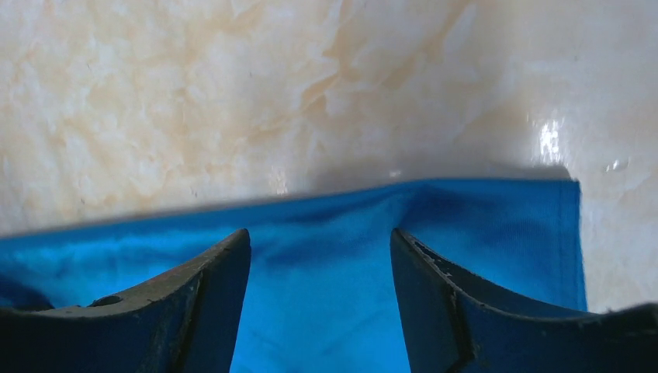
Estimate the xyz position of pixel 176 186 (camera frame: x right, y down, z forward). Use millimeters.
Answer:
(-94, -1, 205)

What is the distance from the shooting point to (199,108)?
0.182 meters

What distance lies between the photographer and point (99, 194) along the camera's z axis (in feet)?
0.776

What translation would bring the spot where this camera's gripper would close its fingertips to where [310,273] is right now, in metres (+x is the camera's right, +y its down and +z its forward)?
(-0.006, 0.026, 0.033)

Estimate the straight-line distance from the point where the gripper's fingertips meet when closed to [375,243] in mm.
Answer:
30

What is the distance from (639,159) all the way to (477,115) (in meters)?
0.055

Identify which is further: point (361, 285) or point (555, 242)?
point (361, 285)

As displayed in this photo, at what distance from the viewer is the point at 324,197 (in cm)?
16.6

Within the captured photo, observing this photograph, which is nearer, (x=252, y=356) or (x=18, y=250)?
(x=252, y=356)

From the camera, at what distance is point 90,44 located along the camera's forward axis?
20.0cm

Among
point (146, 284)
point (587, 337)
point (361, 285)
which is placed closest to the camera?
point (587, 337)

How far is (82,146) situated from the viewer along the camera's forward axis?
229 mm

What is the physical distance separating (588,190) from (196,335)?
141mm

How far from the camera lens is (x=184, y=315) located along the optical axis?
7.9 centimetres

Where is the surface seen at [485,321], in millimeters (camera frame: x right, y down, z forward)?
(29, 25, 62)

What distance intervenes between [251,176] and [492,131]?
118 mm

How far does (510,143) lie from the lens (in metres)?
0.129

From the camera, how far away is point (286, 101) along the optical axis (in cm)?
16.1

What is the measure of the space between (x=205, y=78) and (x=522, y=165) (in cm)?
15.5

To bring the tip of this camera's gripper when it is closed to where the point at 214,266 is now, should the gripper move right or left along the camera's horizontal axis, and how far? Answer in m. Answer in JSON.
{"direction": "left", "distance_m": 0.030}

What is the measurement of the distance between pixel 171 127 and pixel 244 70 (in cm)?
6.1

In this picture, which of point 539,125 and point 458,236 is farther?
point 458,236

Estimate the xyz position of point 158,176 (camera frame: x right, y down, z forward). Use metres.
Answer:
(-0.106, -0.008, 0.208)

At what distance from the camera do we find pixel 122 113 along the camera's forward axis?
0.675 feet

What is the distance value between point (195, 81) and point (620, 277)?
0.211m

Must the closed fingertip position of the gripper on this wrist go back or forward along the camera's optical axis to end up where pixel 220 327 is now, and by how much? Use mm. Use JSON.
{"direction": "back", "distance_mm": 43}

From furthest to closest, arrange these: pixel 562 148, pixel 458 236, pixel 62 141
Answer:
pixel 62 141
pixel 458 236
pixel 562 148
